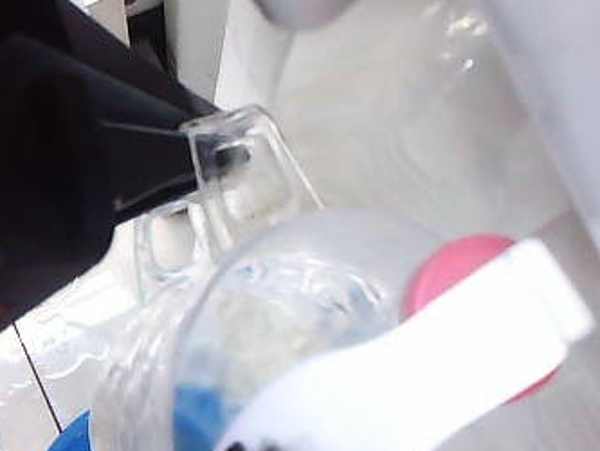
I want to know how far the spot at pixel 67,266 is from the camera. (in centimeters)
11cm

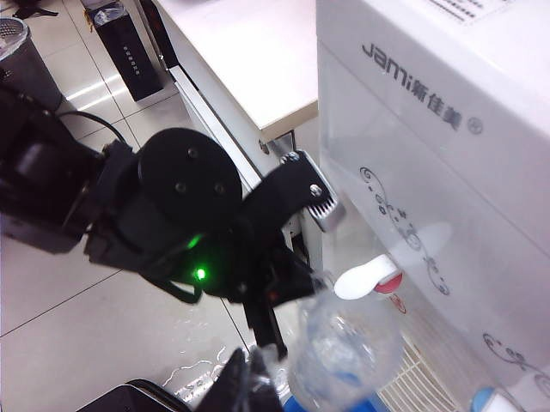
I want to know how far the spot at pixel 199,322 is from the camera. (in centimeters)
108cm

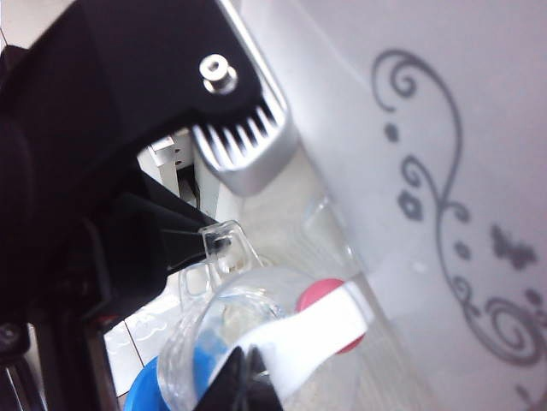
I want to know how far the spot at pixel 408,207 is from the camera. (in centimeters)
7cm

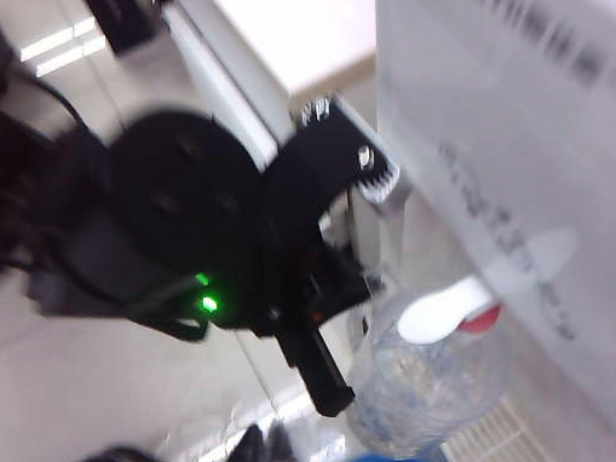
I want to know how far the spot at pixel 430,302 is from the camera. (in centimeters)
25cm

